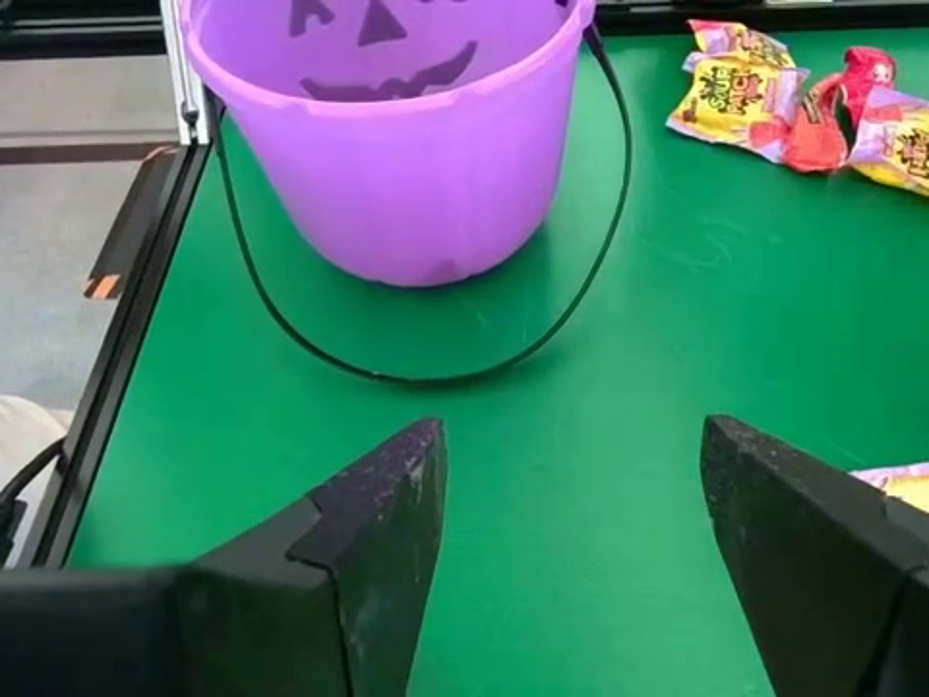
1. What's the distance to the yellow candy packet at (736, 107) from the camera position, in millimetres? A rough figure will do. Number only.
400
2. The yellow candy packet at (736, 107) less wide than 30 mm? Return a boolean.
false
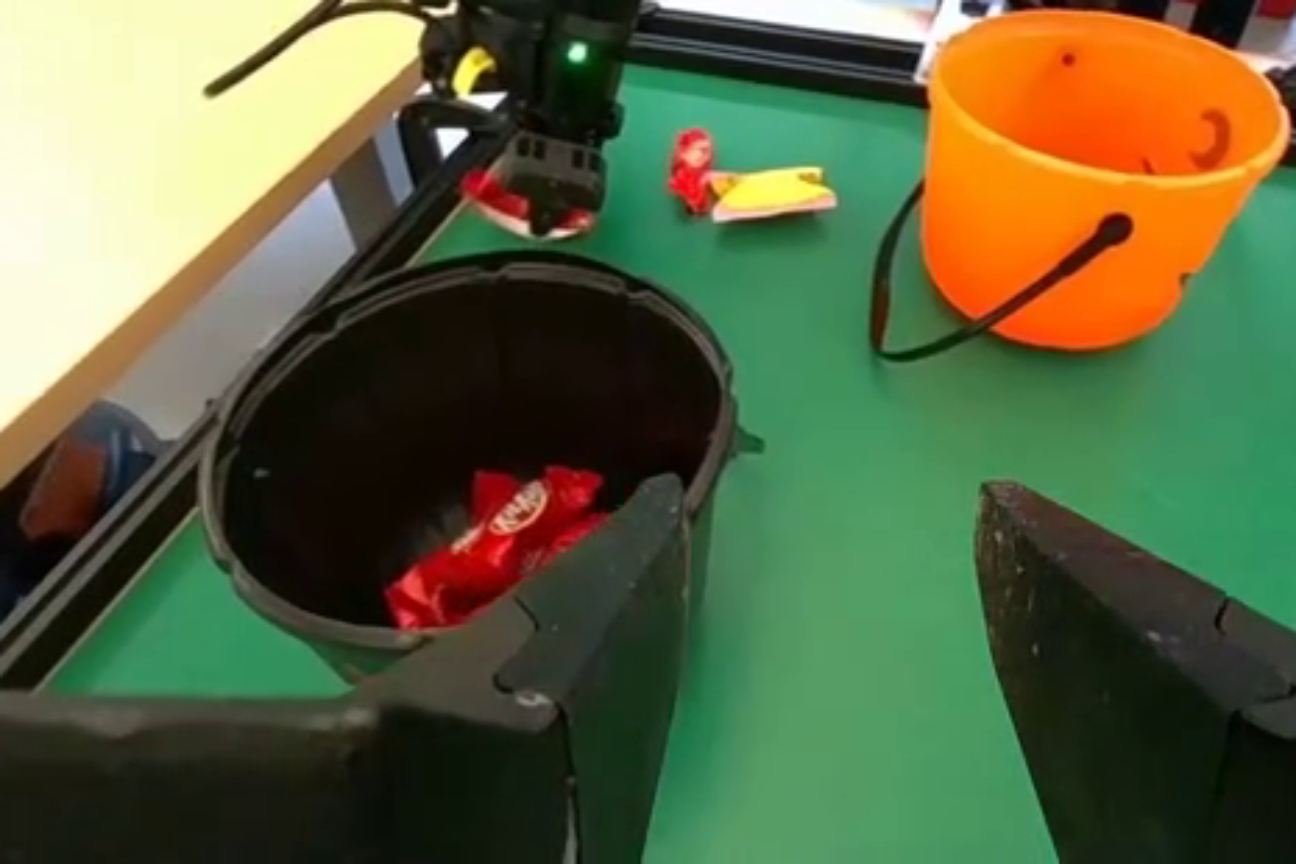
3. What's the distance to the orange bucket at (1107, 124) from the camera position, in millimetres? A rough figure will do. Number only.
550
4. The orange bucket at (1107, 124) less wide than 80 mm? Return a boolean.
false
